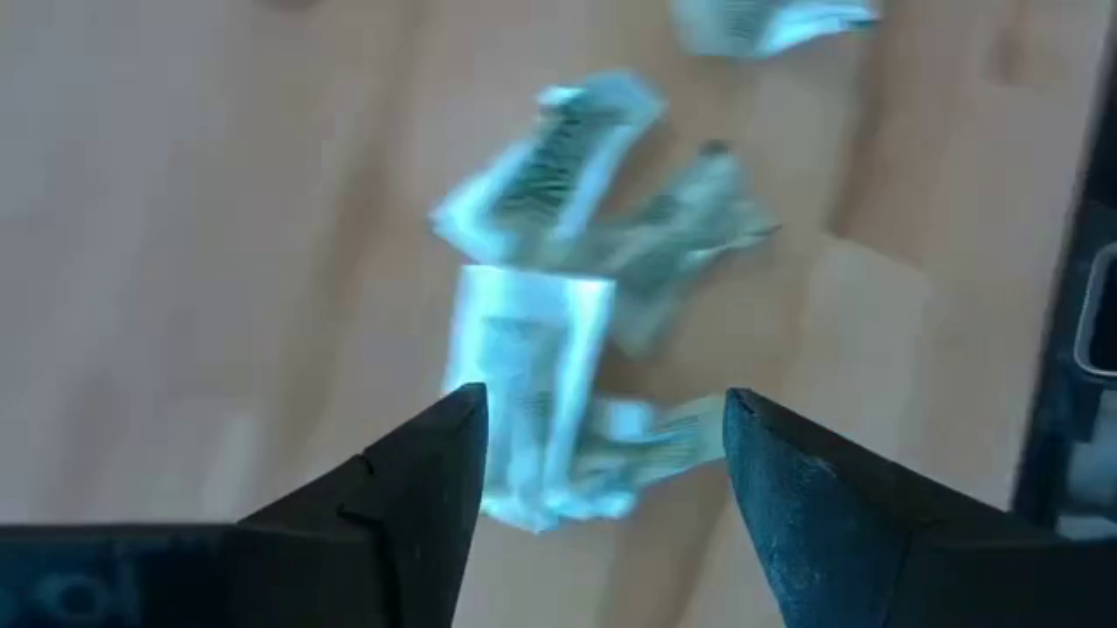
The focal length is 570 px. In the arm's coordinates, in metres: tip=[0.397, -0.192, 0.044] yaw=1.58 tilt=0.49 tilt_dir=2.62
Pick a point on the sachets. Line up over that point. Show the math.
Sachets: pixel (531, 377)
Where the gripper would land: (570, 405)
Offset right in the image ≈ -0.009 m
Offset up in the image ≈ 0.007 m
Image right, in the arm's axes = (cos(yaw), sin(yaw)) = (cos(1.58), sin(1.58)) = (-0.009, 1.000)
Image up, in the arm's axes = (-sin(yaw), cos(yaw)) = (-1.000, -0.009)
Move = offset right × image right + offset up × image up = -0.009 × (-0.009, 1.000) + 0.007 × (-1.000, -0.009) = (-0.007, -0.009) m
New position = tip + move = (0.397, -0.192) + (-0.007, -0.009) = (0.390, -0.201) m
Length of the move = √((-0.007)² + (-0.009)²) = 0.011 m
Lined up already (within 0.02 m)? 0.011 < 0.02, so yes
